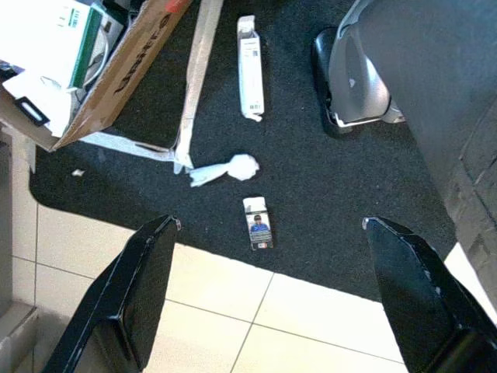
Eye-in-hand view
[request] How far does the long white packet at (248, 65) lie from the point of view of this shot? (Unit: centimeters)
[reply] 54.2
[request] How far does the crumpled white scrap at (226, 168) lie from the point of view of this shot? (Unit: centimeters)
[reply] 62.1
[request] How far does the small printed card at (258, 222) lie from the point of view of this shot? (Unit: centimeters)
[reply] 67.0
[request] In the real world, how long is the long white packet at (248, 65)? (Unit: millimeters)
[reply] 175
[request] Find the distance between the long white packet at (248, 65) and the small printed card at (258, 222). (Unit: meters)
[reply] 0.315
